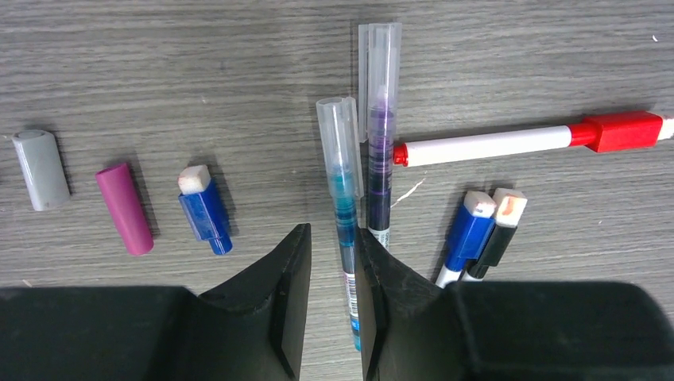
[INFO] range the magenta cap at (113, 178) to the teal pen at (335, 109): 4 inches
